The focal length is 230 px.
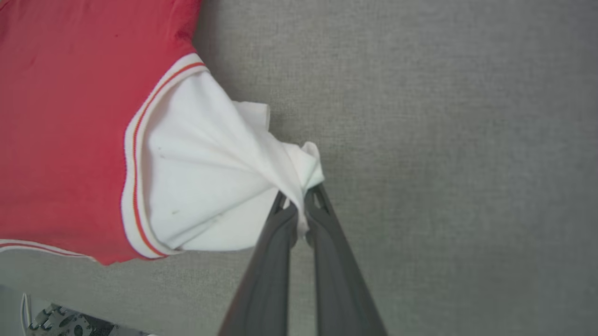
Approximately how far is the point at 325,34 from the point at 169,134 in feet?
0.420

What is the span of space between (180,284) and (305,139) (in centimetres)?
14.7

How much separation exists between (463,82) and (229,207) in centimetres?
16.7

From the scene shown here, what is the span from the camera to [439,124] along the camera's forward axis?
5.80 inches

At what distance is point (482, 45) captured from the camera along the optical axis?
5.85 inches

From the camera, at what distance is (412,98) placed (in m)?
0.152

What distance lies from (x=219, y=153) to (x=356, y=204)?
0.093 m

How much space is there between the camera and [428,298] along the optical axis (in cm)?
14.2

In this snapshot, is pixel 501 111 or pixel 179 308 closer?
pixel 501 111

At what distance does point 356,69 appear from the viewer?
160mm

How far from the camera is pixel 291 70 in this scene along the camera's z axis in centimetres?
16.7

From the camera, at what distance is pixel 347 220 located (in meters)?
0.153

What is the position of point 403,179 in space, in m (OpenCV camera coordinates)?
(0.069, 0.010, 0.148)

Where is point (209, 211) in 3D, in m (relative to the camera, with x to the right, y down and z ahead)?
(-0.045, 0.023, 0.116)

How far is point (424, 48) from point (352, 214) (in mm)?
125

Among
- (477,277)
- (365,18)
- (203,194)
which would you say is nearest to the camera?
(203,194)

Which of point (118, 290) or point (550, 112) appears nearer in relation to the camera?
point (550, 112)

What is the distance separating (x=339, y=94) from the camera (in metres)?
0.159

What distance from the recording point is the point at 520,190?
0.136 m

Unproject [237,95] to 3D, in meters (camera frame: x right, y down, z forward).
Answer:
(-0.046, -0.053, 0.172)

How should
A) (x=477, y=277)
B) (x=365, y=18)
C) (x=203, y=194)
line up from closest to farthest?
(x=203, y=194) < (x=477, y=277) < (x=365, y=18)

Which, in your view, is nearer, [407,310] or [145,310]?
[407,310]

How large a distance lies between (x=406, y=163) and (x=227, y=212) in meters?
0.115
